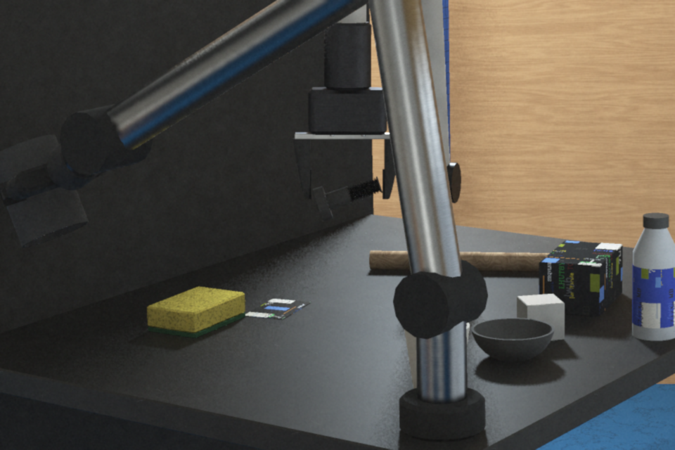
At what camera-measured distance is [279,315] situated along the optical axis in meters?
2.478

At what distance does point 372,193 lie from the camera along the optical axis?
2217 mm

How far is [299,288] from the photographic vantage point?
8.562 ft

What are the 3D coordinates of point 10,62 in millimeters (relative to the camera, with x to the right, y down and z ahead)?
(-391, -194, 2394)

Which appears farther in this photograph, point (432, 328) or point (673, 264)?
point (673, 264)

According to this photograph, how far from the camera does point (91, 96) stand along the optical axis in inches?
99.05

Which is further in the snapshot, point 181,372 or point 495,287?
point 495,287

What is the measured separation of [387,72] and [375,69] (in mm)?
3079

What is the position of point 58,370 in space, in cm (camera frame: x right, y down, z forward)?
(-31.6, 16.4, 227.0)

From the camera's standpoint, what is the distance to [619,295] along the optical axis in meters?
2.530

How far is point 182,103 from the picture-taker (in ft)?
6.712

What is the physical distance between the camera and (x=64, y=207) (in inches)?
89.77

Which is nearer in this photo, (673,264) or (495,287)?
(673,264)

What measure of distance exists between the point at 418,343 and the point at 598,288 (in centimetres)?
49.2

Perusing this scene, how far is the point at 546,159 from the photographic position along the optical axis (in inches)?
197.74

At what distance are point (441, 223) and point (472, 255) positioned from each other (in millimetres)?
703

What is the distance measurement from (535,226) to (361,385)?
9.588ft
